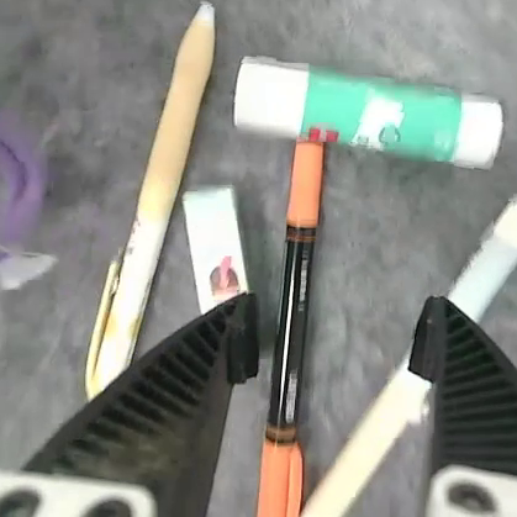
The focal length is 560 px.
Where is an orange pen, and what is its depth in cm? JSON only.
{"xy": [293, 296], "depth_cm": 18.6}
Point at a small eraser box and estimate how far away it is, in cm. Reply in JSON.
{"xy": [216, 259], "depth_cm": 17.7}
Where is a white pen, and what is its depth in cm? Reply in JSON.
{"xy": [480, 269], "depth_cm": 18.5}
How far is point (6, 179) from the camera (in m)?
0.195
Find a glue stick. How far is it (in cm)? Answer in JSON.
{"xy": [369, 121], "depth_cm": 17.2}
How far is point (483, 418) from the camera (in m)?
0.092
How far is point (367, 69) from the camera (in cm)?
18.7
